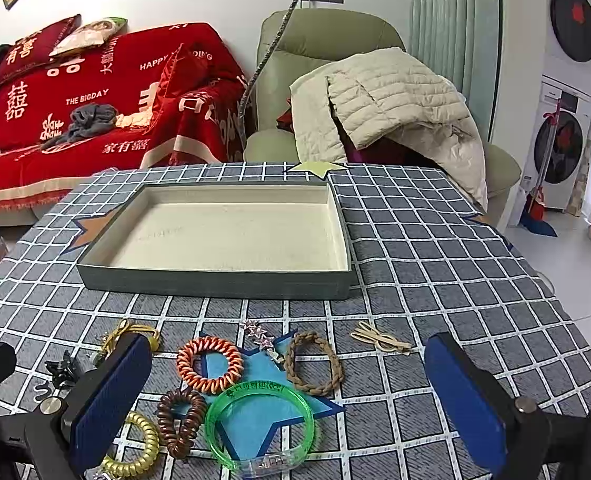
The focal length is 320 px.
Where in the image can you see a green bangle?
[261, 427]

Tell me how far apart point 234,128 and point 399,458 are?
126.9cm

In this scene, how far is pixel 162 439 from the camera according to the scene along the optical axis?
183 mm

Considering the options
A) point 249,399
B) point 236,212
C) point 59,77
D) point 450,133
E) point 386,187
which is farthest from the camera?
point 59,77

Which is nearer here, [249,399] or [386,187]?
[249,399]

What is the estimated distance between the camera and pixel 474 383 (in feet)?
0.236

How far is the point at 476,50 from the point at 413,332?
4.389 feet

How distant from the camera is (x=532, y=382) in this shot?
0.213m

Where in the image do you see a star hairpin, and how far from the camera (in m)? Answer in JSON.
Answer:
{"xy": [261, 338], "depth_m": 0.262}

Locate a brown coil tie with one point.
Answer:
[181, 421]

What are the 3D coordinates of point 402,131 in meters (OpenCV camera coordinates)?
(0.292, -0.293, 0.812)

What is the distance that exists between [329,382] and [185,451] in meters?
0.119

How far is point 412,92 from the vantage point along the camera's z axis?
2.522 feet

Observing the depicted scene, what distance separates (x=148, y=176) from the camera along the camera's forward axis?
0.580 metres

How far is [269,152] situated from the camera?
0.884 metres

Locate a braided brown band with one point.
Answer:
(314, 363)

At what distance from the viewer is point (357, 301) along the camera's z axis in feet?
1.011

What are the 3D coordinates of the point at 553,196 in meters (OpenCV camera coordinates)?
(1.749, -0.301, 1.660)

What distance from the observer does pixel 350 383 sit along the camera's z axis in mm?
232

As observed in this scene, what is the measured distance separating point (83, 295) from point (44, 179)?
1.219m

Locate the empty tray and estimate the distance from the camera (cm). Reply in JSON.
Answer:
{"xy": [222, 287], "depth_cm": 30.2}

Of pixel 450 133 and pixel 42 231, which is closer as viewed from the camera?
pixel 42 231

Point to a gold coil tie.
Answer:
(138, 450)
